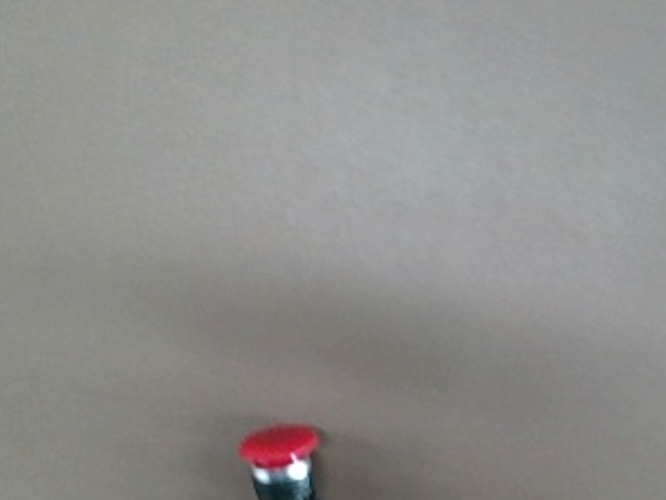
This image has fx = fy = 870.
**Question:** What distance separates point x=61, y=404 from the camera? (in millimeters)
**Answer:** about 448 mm

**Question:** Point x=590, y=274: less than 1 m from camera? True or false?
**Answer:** true

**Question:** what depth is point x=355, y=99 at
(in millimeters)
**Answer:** about 430 mm

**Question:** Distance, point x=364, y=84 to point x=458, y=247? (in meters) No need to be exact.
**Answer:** about 0.09 m

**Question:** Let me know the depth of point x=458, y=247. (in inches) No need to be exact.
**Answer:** about 17 in

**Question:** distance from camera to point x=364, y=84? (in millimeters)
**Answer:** about 429 mm

